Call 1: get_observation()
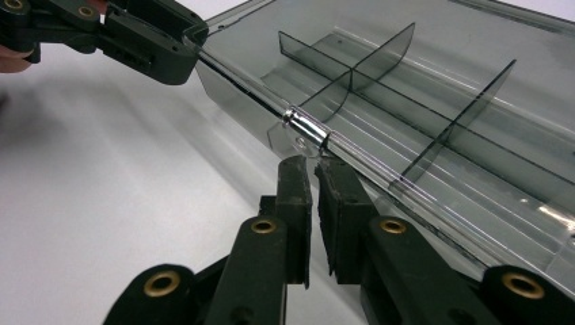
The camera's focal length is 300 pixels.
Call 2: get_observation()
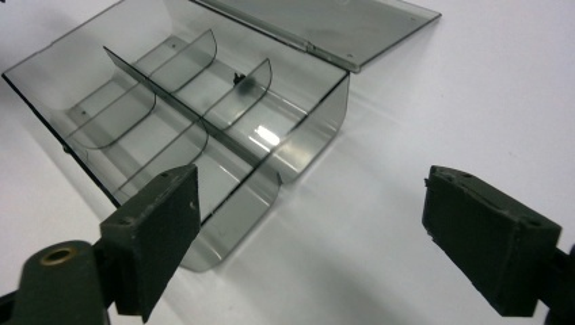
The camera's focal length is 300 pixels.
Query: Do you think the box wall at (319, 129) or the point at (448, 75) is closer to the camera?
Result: Checking the box wall at (319, 129) against the point at (448, 75), the one with less depth is the box wall at (319, 129).
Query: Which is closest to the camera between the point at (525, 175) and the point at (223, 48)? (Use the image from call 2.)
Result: Comparing the point at (525, 175) and the point at (223, 48), the smaller distance from the camera belongs to the point at (525, 175).
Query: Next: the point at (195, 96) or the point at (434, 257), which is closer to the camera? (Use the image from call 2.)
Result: Measured from the camera, the closer of the point at (195, 96) and the point at (434, 257) is the point at (434, 257).
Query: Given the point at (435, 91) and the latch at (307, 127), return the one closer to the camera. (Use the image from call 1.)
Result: Of the point at (435, 91) and the latch at (307, 127), the shallower in depth is the latch at (307, 127).
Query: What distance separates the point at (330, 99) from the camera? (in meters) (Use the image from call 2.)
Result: The depth of the point at (330, 99) is 0.146 m.
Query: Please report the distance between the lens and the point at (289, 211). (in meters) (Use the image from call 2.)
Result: The point at (289, 211) has a depth from the camera of 0.163 m.
